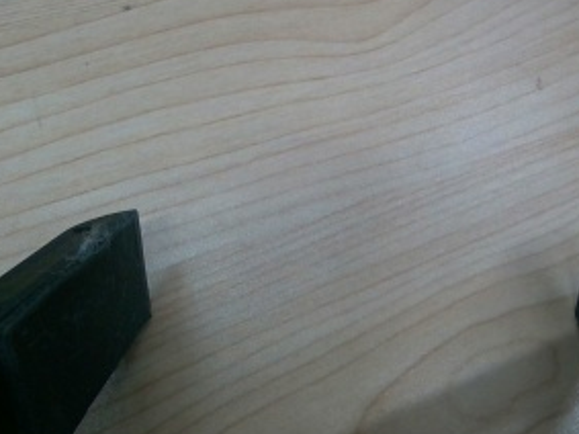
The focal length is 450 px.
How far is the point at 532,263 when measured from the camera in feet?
0.320

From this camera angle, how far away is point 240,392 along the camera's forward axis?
0.091 m

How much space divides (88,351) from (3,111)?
0.277ft

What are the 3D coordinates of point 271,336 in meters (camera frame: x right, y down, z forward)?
(-0.004, 0.025, 0.095)

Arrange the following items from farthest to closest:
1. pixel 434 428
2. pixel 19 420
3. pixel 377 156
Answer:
pixel 377 156
pixel 434 428
pixel 19 420

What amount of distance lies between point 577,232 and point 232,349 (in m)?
0.084

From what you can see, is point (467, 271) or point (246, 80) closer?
point (467, 271)

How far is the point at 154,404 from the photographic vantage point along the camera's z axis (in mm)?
91

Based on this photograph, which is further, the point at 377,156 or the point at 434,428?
the point at 377,156

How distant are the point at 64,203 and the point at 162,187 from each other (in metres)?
0.024

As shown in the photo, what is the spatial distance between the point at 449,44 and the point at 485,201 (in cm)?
5.2

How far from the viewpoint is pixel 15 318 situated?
0.058 meters

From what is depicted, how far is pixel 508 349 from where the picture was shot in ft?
0.296

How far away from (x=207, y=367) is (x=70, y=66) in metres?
0.093

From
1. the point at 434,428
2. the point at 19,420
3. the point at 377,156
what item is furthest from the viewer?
the point at 377,156

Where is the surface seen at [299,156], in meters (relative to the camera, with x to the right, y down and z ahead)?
(0.003, -0.015, 0.113)

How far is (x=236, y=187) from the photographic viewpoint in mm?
110

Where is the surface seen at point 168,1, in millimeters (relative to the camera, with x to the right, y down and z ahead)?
(-37, -66, 139)

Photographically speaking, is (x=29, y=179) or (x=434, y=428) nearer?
(x=434, y=428)

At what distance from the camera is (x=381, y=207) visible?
10.6cm

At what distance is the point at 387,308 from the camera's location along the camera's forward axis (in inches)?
3.77

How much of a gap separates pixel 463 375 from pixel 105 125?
10.6 centimetres

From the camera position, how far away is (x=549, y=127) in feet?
0.369
